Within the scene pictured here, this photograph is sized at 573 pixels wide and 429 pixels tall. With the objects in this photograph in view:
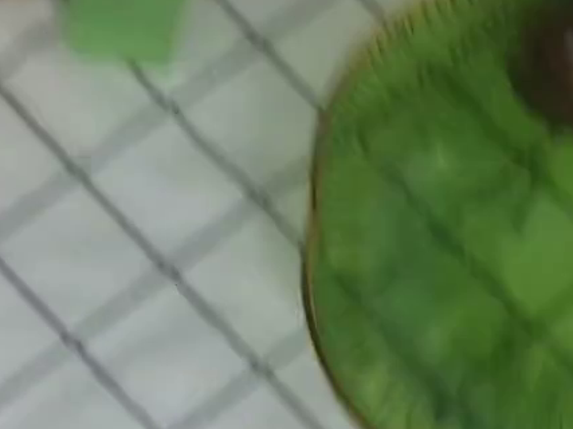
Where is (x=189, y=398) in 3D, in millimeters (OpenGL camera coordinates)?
(-33, -63, -414)

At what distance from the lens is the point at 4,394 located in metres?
0.417

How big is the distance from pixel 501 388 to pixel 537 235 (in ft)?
0.177

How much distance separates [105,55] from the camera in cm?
43.2

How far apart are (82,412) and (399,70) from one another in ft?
0.520

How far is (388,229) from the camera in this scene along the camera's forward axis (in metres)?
0.401

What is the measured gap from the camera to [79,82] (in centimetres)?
45.8

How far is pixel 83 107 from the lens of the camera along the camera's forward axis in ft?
1.496

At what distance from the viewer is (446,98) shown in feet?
1.363

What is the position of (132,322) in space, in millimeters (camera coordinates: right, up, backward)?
(-54, -38, -426)

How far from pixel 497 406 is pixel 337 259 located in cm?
7.1

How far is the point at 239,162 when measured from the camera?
0.443 m

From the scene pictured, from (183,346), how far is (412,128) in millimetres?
109

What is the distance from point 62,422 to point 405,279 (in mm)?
127

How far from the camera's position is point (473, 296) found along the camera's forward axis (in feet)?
1.314

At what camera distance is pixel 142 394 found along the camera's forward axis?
0.415 meters

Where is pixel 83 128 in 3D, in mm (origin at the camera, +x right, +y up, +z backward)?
(-75, 32, -454)

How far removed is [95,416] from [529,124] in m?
0.178
